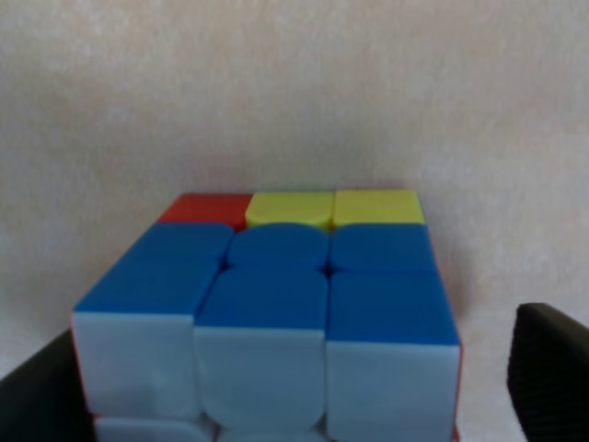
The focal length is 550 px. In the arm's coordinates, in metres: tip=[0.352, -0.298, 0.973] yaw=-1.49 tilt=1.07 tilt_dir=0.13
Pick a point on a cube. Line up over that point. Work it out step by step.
Cube: at (277, 305)
Where the gripper would land: (314, 366)
Error right in the picture ≈ -0.004 m
Error up in the picture ≈ -0.003 m
Picture right, in the arm's axes = (cos(yaw), sin(yaw)) = (cos(-1.49), sin(-1.49)) = (0.081, -0.997)
Picture up, in the arm's axes = (-sin(yaw), cos(yaw)) = (0.997, 0.081)
Move = error right * picture right + error up * picture up = -0.004 * (0.081, -0.997) + (-0.003) * (0.997, 0.081) = (-0.003, 0.004) m
New position = tip + move = (0.352, -0.298) + (-0.003, 0.004) = (0.349, -0.294) m
Distance to move = sqrt((-0.003)^2 + 0.004^2) = 0.005 m
Already lined up (within 0.02 m)? 0.005 < 0.02, so yes
